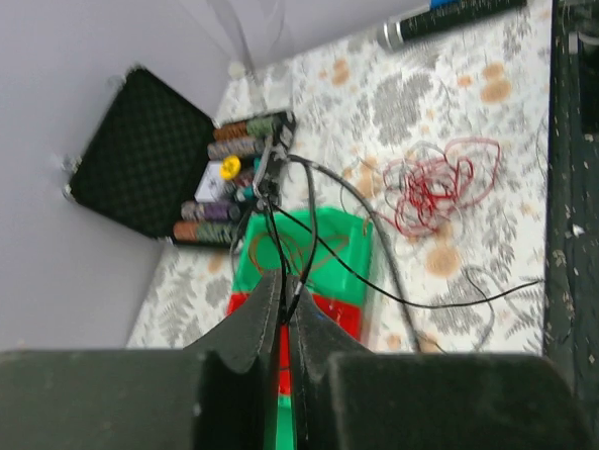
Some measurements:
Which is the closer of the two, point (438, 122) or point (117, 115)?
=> point (438, 122)
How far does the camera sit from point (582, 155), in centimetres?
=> 46.3cm
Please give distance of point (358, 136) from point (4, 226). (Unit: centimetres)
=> 59.6cm
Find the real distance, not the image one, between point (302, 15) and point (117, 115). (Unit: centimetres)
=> 44.3cm
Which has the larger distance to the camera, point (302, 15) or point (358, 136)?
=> point (302, 15)
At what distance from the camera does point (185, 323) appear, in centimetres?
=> 70.7cm
